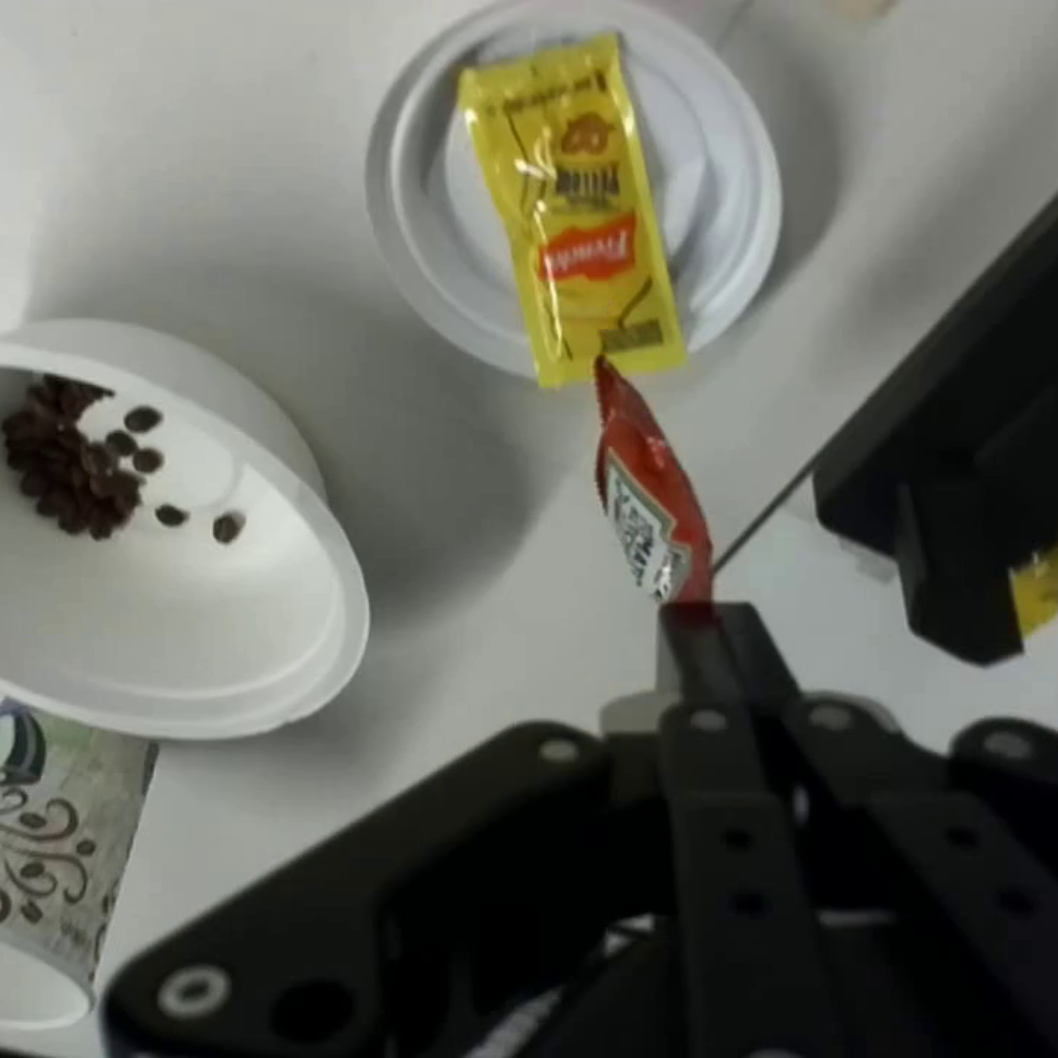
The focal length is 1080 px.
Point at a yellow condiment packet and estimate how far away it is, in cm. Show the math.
Pixel: (544, 105)
Endpoints: (507, 230), (649, 197)
Apparent span = sqrt((649 - 507)^2 + (230 - 197)^2) = 146 px
Real span: about 3.2 cm
Distance = focal length * real span / apparent span = 1080 * 3.2 / 146 = 23.7 cm
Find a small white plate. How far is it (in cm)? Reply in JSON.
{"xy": [713, 174], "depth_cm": 24.8}
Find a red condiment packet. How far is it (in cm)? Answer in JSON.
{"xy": [648, 487], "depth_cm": 17.4}
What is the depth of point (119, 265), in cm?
28.6
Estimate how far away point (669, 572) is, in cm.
16.9
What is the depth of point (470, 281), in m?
0.269
